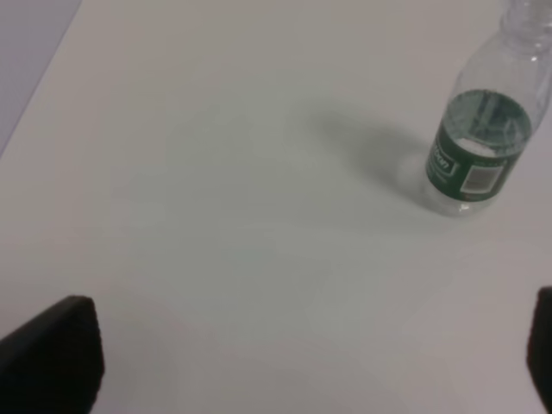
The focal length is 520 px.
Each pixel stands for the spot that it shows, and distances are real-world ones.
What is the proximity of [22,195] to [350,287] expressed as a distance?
29.4 centimetres

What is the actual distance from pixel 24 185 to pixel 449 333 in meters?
0.38

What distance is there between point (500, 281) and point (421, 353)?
0.292 ft

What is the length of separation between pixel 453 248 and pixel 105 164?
313 mm

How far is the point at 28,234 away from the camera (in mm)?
437

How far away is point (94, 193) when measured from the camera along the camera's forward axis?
461 mm

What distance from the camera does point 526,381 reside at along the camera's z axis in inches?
14.02

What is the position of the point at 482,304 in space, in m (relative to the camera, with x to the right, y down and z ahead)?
(0.149, 0.070, 0.390)

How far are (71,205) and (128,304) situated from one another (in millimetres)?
116

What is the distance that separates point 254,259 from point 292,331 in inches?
2.71

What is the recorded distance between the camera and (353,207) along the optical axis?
446 mm

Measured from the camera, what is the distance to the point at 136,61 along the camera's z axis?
56.5 centimetres

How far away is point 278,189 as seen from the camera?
1.507ft

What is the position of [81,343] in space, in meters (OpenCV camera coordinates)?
(-0.045, 0.030, 0.118)

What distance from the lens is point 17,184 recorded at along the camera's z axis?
46.9 centimetres

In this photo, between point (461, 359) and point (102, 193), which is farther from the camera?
point (102, 193)

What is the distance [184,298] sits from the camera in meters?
0.40

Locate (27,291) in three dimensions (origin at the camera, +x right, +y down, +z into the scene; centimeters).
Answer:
(-19.5, 6.2, 40.5)

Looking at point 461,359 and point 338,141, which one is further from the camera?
point 338,141

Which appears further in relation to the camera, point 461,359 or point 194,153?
point 194,153

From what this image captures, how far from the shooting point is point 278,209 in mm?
447
